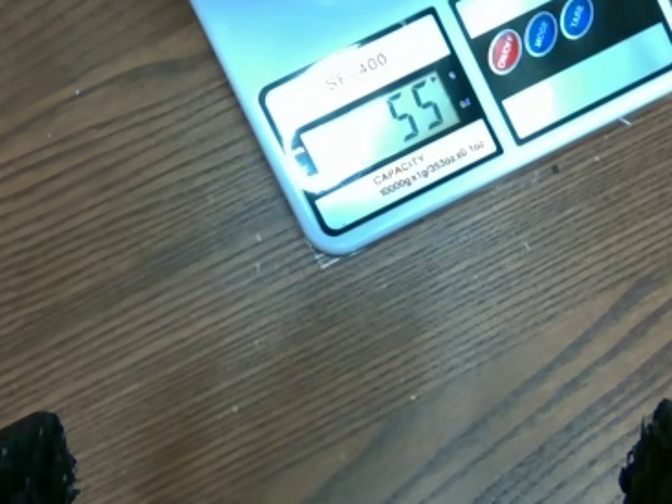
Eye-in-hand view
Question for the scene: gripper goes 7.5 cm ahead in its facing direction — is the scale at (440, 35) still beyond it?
Yes.
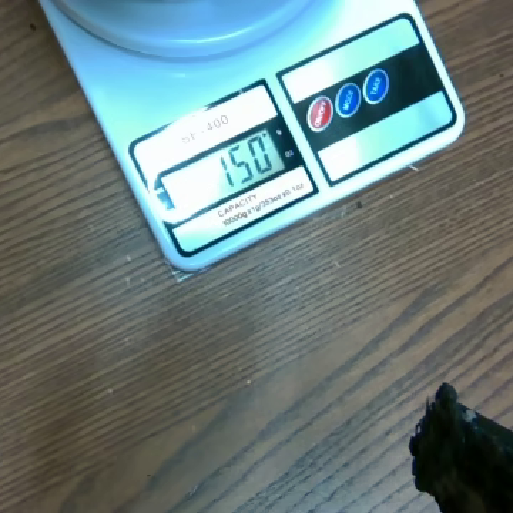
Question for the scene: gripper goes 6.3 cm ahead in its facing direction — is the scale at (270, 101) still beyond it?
Yes.
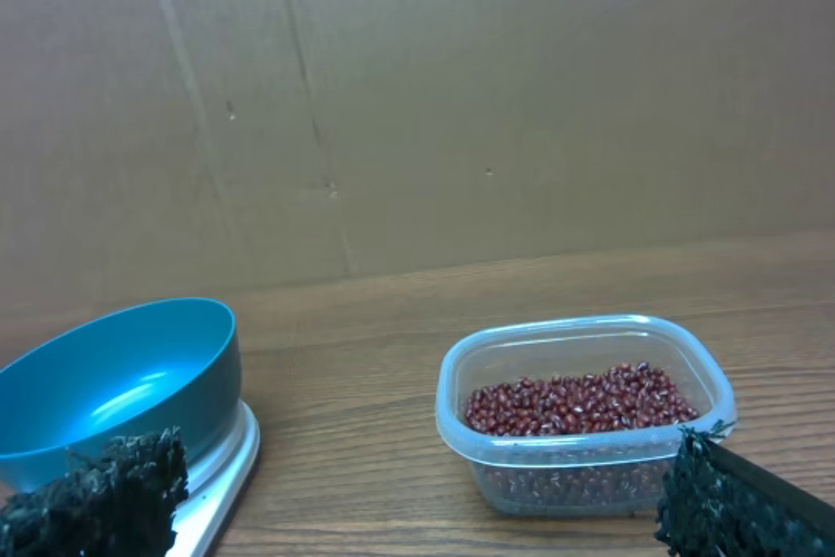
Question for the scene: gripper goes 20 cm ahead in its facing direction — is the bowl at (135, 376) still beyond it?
Yes.
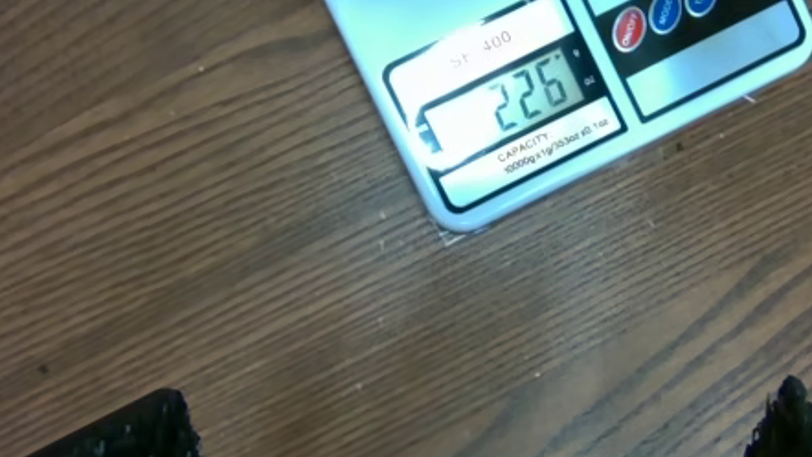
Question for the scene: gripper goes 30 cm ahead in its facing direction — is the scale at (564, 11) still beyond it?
No.
